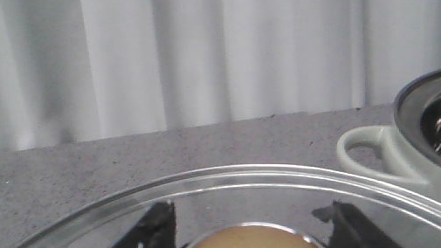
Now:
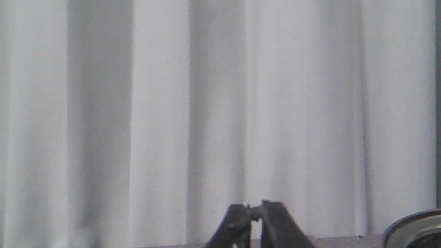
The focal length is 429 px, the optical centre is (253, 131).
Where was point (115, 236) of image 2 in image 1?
[86, 125]
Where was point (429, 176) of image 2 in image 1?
[438, 35]
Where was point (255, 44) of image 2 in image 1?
out of view
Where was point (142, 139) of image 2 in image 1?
[97, 11]
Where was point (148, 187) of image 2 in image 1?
[114, 69]
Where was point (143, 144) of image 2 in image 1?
[99, 17]
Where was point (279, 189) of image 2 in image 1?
[266, 63]
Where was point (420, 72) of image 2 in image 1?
out of view
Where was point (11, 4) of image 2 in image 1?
out of view
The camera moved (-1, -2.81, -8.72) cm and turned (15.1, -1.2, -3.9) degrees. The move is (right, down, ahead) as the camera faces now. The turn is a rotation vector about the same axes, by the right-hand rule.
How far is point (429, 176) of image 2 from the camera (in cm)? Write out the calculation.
Match in image 1: (438, 35)
Lens distortion: small
Corrected for the turn = (438, 35) rotated by (-15.1, 1.2, 3.9) degrees = (447, 162)
Parallax in x = 447 - 429 = 18 px
Pixels from centre = 447 - 253 = 194 px
Depth = (focal length * move right - pixels from centre * move ahead) / parallax = (429 * (-1) - 194 * (-8.72)) / 18 = (-429 - (-1691.68)) / 18 = 1262.68 / 18 = 70.1 cm
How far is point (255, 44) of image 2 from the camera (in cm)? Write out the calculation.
Match in image 1: out of view, so can't triangulate
Depth by eye ≈ 66.1 cm
